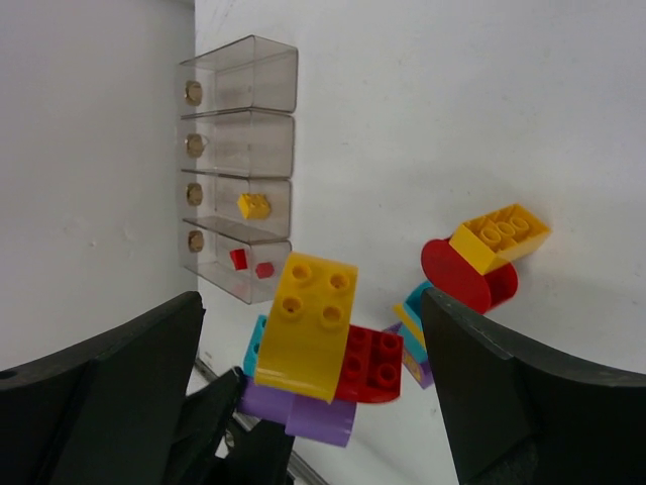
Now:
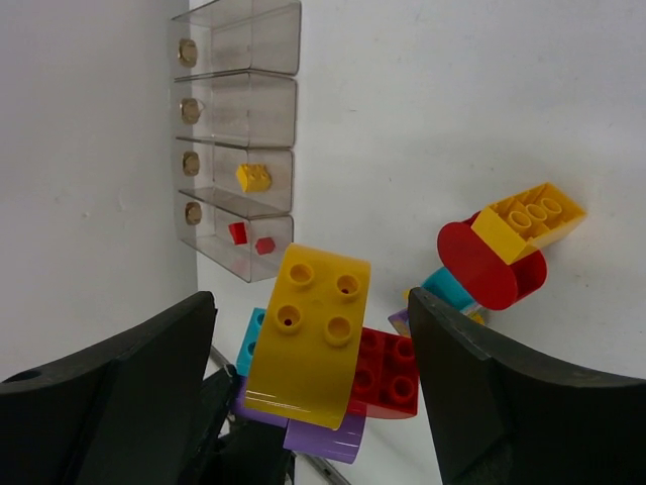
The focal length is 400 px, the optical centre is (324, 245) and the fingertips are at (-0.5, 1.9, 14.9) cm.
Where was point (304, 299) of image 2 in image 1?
[303, 293]
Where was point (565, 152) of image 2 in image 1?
[530, 176]
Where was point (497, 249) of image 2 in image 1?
[471, 261]
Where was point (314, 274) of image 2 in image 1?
[311, 273]
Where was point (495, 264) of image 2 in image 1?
[470, 275]
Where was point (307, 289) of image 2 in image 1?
[305, 285]
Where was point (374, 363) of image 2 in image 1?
[363, 352]
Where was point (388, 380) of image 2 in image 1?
[374, 367]
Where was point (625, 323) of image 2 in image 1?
[589, 327]
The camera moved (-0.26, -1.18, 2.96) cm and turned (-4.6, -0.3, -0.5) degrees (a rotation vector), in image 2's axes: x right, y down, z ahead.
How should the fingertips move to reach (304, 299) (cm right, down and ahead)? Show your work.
Same point in image 1: (303, 293)
Lens distortion: small
With the camera's turn undone = (303, 293) rotated by (4.6, 0.3, 0.5) degrees = (305, 260)
Parallax in y = 260 − 299 = -39 px
Pixels from centre = 260 − 245 = 15 px
Depth = (focal length × move down − pixels from centre × move ahead) / parallax = (400 × (-1.18) − 15 × 2.96) / (-39) = (-472 − 44.4) / (-39) = -516.4 / (-39) = 13.2 cm
Right of the camera = (x − centre x) × depth / focal length = (304 − 324) × 13.2 / 400 = -0.7 cm
Down from the camera = (y − centre y) × depth / focal length = (299 − 245) × 13.2 / 400 = 1.8 cm
From the fingertips = (right, down, depth) − fingertips = (-0.7, 1.8, 13.2) − (-0.5, 1.9, 14.9) = (-0.2, -0.1, -1.7) cm
If I closed now, would that point be between the fingertips? maybe
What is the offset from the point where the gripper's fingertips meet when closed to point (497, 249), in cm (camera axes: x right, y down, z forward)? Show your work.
Same point in image 1: (471, 261)
Lens distortion: small
With the camera's turn undone = (471, 261) rotated by (4.6, 0.3, 0.5) degrees = (473, 230)
Parallax in x = 473 − 497 = -24 px
Pixels from centre = 473 − 324 = 149 px
Depth = (focal length × move right − pixels from centre × move ahead) / parallax = (400 × (-0.26) − 149 × 2.96) / (-24) = (-104 − 441.04) / (-24) = -545.04 / (-24) = 22.7 cm
Right of the camera = (x − centre x) × depth / focal length = (497 − 324) × 22.7 / 400 = 9.8 cm
Down from the camera = (y − centre y) × depth / focal length = (249 − 245) × 22.7 / 400 = 0.2 cm
From the fingertips = (right, down, depth) − fingertips = (9.8, 0.2, 22.7) − (-0.5, 1.9, 14.9) = (10.3, -1.7, 7.8) cm
If I closed now, would that point be between the fingertips? no
